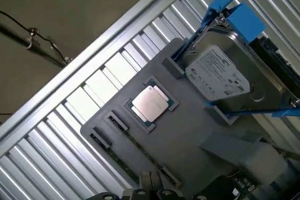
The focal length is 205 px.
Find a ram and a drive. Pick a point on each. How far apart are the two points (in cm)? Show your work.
Ram: pixel (142, 149), depth ~ 30.6 cm
Drive: pixel (222, 75), depth ~ 21.4 cm
Offset in the image plane ~ 12.2 cm
Depth offset = 30.6 - 21.4 = 9.2 cm
Total distance = sqrt(offset in the image plane**2 + depth offset**2) = sqrt(12.2**2 + 9.2**2) = 15.3 cm
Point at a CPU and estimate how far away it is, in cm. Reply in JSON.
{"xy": [150, 103], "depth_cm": 29.2}
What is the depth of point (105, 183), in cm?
31.7
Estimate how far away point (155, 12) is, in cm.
31.0
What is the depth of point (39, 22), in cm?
110.9
